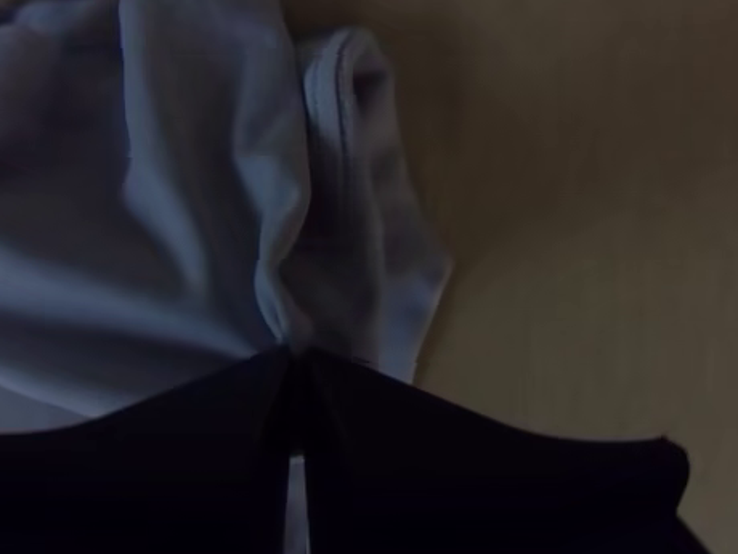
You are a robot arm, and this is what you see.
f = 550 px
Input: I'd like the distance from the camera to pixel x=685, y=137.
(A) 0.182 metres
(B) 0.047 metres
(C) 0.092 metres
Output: A
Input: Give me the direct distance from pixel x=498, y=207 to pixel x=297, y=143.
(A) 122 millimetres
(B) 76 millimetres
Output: B
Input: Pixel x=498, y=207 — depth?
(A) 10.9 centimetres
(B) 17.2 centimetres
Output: B
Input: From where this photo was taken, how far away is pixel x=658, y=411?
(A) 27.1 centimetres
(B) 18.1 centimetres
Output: B
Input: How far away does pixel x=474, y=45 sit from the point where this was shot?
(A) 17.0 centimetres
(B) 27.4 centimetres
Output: A
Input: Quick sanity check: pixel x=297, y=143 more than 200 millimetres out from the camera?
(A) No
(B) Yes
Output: A
